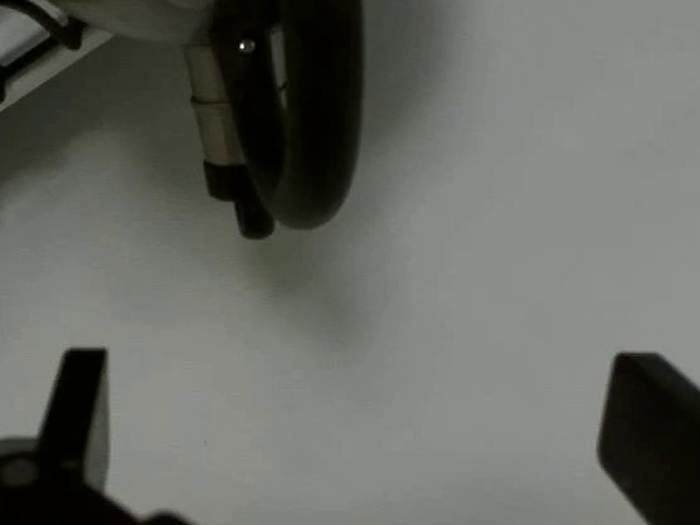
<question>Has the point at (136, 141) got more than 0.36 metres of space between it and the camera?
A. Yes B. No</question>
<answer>A. Yes</answer>
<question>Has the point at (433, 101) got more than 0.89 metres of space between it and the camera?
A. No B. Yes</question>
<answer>A. No</answer>
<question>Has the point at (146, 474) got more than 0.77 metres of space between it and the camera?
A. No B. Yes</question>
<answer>A. No</answer>
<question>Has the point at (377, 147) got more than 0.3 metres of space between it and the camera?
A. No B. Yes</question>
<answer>B. Yes</answer>
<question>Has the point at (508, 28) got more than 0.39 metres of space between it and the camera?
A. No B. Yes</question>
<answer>B. Yes</answer>
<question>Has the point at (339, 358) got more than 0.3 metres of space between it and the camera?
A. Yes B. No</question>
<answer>A. Yes</answer>
